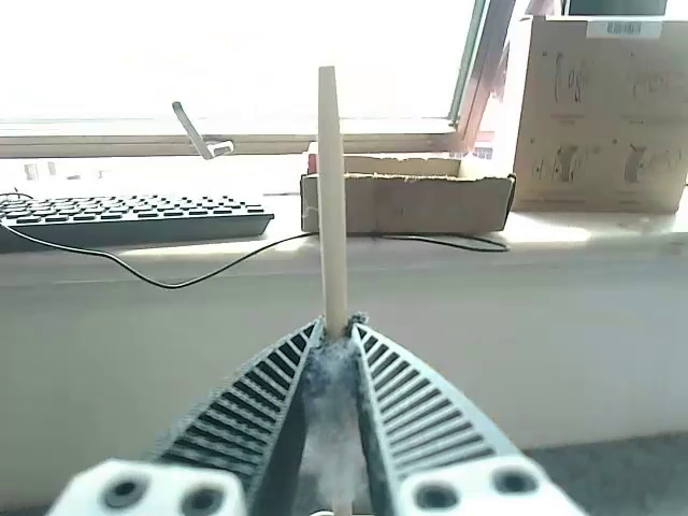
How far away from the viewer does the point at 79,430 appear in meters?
0.467

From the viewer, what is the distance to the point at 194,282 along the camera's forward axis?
0.418 metres

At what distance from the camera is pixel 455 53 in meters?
0.900

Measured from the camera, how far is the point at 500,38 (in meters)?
0.866

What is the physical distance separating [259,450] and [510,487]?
0.043 meters

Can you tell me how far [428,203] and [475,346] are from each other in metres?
0.169

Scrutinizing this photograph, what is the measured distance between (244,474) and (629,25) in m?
0.580

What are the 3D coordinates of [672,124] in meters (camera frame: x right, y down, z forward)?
(0.358, -0.146, 0.530)

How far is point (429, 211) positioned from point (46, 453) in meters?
0.433

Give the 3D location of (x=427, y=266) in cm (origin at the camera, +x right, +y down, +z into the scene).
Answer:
(7.9, 0.7, 46.2)

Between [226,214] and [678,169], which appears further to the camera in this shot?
[678,169]

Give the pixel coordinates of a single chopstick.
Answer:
(330,183)

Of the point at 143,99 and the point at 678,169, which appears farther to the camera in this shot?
the point at 143,99

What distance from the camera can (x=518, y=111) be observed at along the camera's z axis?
51.9cm

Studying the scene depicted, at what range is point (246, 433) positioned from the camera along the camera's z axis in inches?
3.62

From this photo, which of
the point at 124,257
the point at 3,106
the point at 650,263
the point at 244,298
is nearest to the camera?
the point at 124,257

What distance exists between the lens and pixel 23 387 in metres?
0.445

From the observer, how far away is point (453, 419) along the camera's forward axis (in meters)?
0.092
